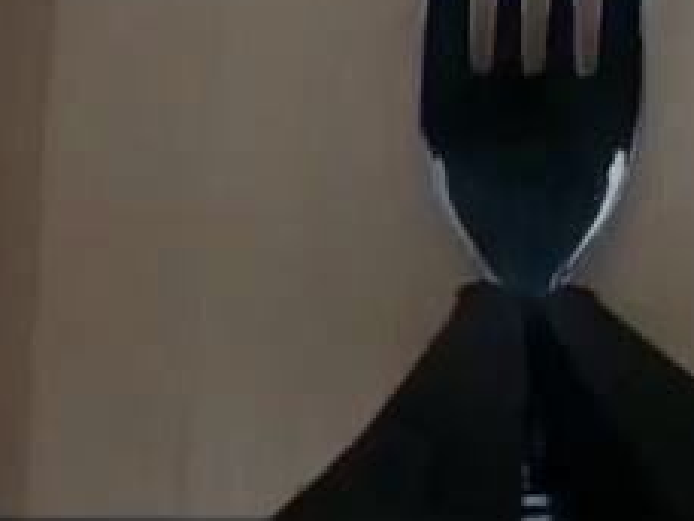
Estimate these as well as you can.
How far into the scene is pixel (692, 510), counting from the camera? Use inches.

Pixel (692, 510) sits about 2 in away.

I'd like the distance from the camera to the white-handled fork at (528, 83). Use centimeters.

10 cm.

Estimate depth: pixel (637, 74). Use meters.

The depth is 0.10 m.

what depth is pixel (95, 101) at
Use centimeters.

About 11 cm.

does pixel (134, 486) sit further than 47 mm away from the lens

yes

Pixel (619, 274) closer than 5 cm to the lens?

no

